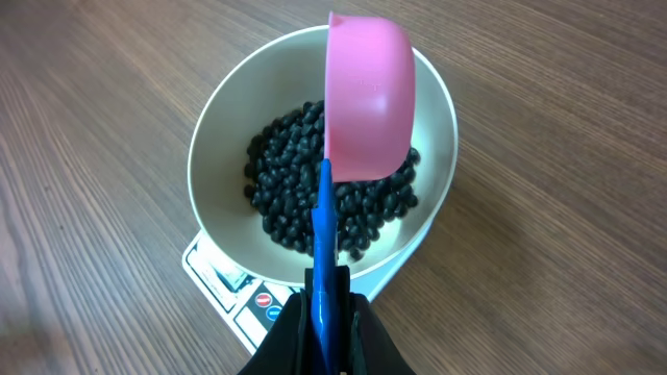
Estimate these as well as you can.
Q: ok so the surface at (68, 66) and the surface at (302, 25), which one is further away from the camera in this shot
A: The surface at (68, 66).
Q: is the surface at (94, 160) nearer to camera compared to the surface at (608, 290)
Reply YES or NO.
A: NO.
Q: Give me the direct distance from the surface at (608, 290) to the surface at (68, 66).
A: 0.644 metres.
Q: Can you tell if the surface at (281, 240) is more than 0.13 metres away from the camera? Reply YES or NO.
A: YES.
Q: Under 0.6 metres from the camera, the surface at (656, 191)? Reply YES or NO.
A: YES.
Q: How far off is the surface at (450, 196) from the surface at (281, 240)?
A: 0.137 metres.
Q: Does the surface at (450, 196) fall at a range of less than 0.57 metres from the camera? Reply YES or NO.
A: YES.
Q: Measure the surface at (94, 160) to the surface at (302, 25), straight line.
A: 0.289 metres.
